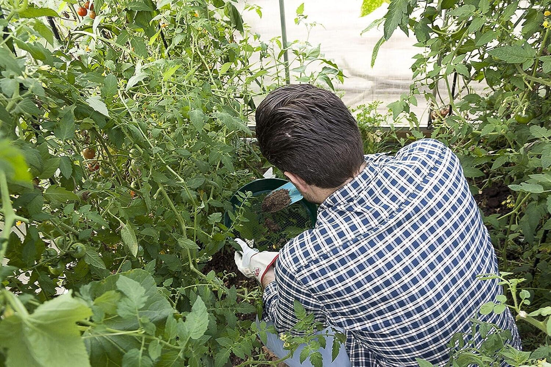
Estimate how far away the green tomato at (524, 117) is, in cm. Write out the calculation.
Endpoints: (514, 116), (533, 116)
Physical size: about 5.6 cm
Apparent size = 533 - 514 = 19 px
Focal length: about 450 px
Distance from the camera = focal length * physical size / apparent size = 450 * 5.6 / 19 = 132.6 cm
